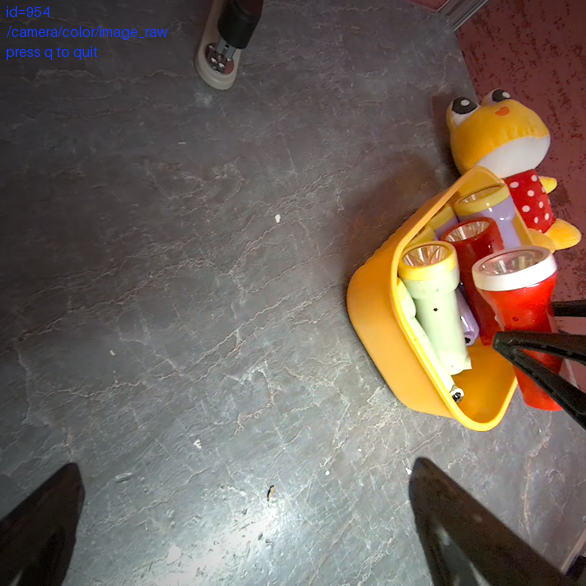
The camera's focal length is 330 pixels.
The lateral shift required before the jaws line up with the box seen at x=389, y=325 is 0.11 m to the right.
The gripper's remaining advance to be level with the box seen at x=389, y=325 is 0.16 m.
